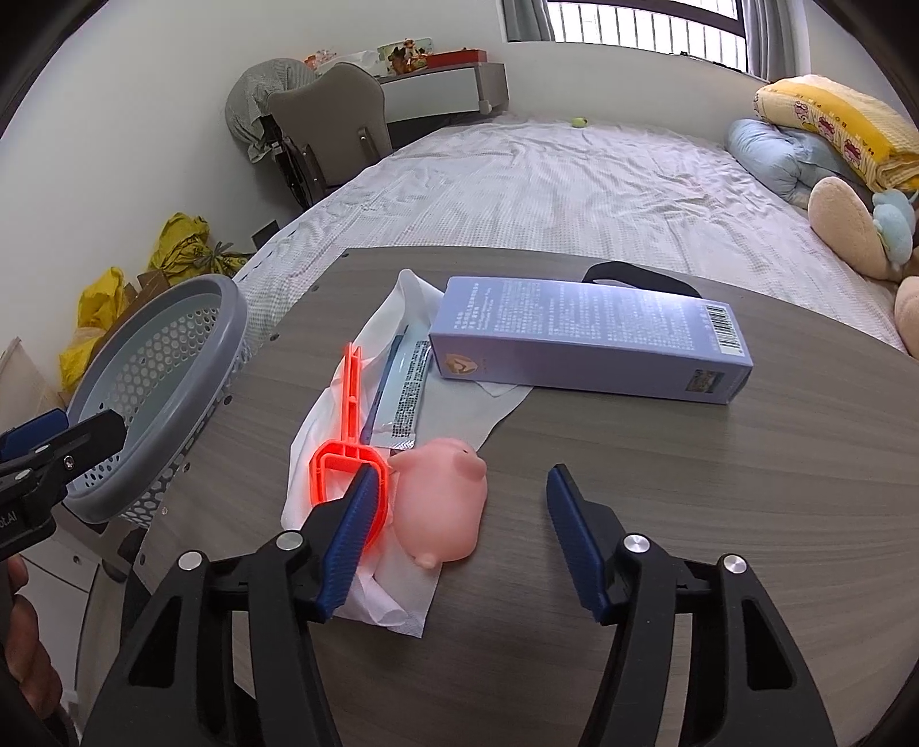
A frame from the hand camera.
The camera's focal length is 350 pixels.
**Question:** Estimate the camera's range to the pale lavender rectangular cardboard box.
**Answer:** Maybe 147 mm.

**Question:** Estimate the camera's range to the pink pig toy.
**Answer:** Maybe 116 mm.

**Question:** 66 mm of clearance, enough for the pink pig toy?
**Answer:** Yep.

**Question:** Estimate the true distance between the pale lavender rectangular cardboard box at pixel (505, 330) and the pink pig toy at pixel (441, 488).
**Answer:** It's about 71 mm.

